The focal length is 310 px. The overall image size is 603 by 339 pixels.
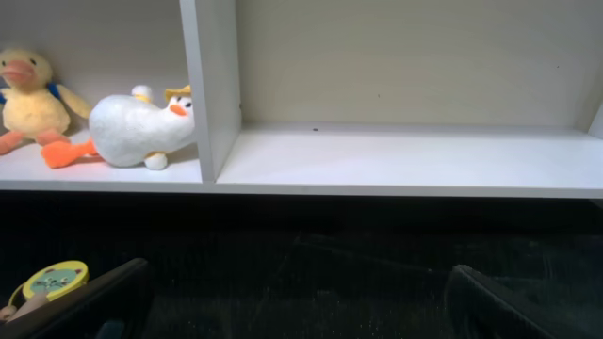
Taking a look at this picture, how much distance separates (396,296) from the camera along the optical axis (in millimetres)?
298

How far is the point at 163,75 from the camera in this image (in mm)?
440

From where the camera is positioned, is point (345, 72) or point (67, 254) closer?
point (67, 254)

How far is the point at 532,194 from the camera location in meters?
0.32

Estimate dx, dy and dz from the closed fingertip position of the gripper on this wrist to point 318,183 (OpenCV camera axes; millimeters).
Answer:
(18, -18, 227)

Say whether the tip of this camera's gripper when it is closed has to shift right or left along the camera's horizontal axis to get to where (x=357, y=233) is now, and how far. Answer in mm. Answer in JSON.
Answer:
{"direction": "right", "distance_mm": 67}

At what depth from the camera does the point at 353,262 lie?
33.4 centimetres

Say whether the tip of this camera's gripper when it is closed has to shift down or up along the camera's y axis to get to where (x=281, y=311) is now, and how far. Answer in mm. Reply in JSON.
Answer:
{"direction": "down", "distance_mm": 99}

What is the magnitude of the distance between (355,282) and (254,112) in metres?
0.30

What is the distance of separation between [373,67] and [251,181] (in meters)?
0.26

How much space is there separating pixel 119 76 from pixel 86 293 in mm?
460

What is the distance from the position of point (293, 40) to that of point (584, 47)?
0.41m

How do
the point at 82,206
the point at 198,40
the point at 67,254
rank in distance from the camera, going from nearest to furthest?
1. the point at 198,40
2. the point at 67,254
3. the point at 82,206

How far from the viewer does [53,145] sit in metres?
0.34

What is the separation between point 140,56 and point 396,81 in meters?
0.37

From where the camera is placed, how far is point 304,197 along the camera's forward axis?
1.384 ft

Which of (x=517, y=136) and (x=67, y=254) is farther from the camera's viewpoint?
(x=517, y=136)

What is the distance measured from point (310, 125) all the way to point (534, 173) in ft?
0.96

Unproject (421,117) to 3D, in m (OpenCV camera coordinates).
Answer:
(0.187, -0.087, 0.480)

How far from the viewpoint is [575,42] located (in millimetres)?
430

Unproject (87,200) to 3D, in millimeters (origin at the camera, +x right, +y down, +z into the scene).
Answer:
(-287, 36, 408)

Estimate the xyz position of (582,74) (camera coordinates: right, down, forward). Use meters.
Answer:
(0.412, -0.144, 0.447)

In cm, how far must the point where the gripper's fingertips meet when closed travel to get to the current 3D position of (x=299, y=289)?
22.4

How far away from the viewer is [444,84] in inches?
18.01

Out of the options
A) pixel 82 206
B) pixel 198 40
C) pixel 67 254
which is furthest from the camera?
pixel 82 206

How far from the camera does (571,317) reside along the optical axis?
0.898 ft

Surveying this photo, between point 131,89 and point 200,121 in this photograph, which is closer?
point 200,121
